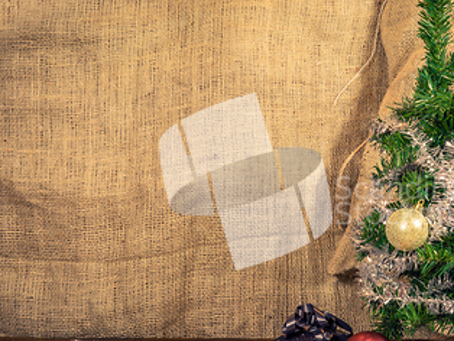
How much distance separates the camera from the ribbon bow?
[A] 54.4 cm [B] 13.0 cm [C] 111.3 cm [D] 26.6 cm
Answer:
[C]
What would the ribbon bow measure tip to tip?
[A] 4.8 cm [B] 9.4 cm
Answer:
[B]
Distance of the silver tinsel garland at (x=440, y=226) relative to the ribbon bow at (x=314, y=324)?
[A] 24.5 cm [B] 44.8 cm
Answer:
[A]
